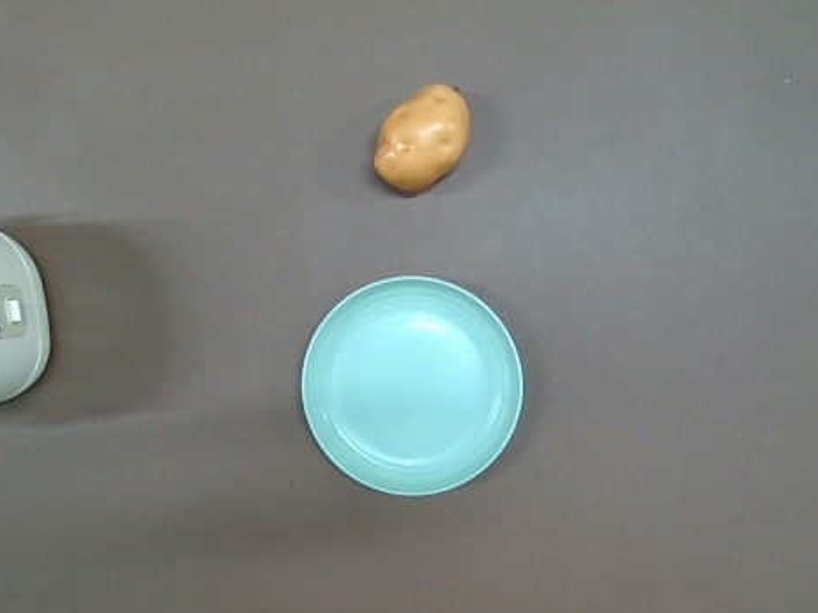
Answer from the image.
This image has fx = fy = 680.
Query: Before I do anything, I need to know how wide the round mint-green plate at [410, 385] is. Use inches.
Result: around 7.8 in
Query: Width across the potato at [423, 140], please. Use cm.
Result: around 9.2 cm
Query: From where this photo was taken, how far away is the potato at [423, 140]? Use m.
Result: around 0.547 m
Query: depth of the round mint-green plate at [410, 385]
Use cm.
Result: around 62.1 cm
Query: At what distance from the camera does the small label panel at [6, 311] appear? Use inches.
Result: around 21.4 in
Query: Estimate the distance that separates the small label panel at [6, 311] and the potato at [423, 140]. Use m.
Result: around 0.363 m
